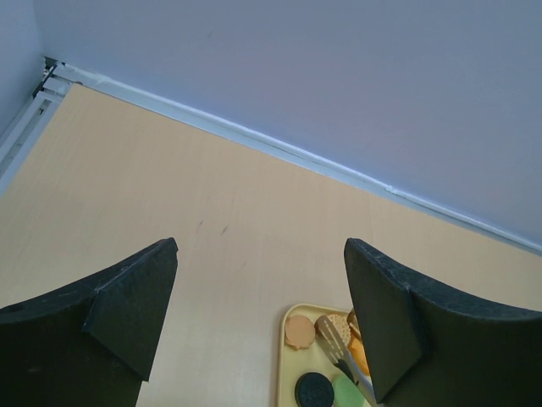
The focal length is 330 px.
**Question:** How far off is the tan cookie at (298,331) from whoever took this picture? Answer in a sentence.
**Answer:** The camera sees the tan cookie at (298,331) at a depth of 41.8 cm.

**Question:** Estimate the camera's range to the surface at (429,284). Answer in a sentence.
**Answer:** From the look of it, the surface at (429,284) is 9.1 cm from the camera.

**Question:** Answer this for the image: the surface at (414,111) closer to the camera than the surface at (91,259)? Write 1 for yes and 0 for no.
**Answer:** 0

